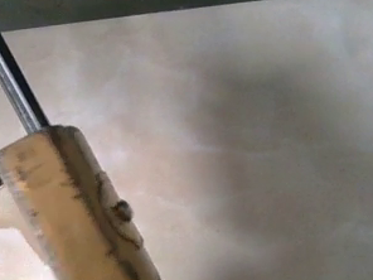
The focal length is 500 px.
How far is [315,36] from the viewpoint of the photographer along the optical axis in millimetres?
100

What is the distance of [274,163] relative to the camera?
0.099 m

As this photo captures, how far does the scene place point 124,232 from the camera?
2.48 inches

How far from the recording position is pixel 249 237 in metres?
0.098

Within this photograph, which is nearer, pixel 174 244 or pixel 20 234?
pixel 174 244

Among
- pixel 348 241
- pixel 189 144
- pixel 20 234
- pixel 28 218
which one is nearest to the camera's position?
pixel 28 218

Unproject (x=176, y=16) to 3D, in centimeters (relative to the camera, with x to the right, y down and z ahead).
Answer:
(-0.2, -3.0, 12.2)

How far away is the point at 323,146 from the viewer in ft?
0.309

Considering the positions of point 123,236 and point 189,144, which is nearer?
point 123,236

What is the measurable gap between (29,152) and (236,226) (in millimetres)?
52

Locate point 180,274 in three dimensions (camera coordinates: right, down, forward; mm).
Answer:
(-1, 28, 105)

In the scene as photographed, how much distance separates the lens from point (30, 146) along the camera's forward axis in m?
0.060

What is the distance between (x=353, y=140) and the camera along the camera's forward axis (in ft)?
0.300

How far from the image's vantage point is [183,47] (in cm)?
11.8

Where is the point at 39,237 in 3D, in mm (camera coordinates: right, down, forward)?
(-18, 12, 60)

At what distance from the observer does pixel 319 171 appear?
0.094 meters

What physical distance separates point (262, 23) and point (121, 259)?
0.066m

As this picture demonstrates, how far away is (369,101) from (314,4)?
24 millimetres

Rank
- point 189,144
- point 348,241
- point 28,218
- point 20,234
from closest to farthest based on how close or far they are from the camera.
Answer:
point 28,218 < point 348,241 < point 189,144 < point 20,234

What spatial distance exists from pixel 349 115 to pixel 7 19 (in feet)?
0.344

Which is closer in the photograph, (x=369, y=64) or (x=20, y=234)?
(x=369, y=64)

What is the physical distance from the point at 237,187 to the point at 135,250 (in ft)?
0.138

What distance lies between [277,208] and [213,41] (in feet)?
0.135
